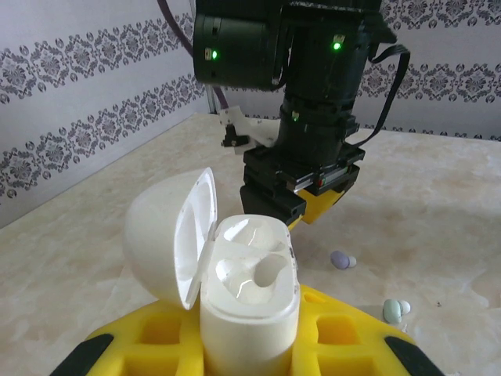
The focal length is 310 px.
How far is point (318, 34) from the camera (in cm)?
20.4
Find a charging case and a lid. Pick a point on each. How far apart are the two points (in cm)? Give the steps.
Charging case: pixel (237, 264), depth ~ 7.1 cm
Lid: pixel (171, 218), depth ~ 6.1 cm
Gap in the image plane ~ 1.7 cm
Depth gap = 7.1 - 6.1 = 1.0 cm
Straight-line distance = sqrt(gap in the image plane**2 + depth gap**2) = sqrt(1.7**2 + 1.0**2) = 2.0 cm
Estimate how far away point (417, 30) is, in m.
0.57
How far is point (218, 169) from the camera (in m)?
0.56
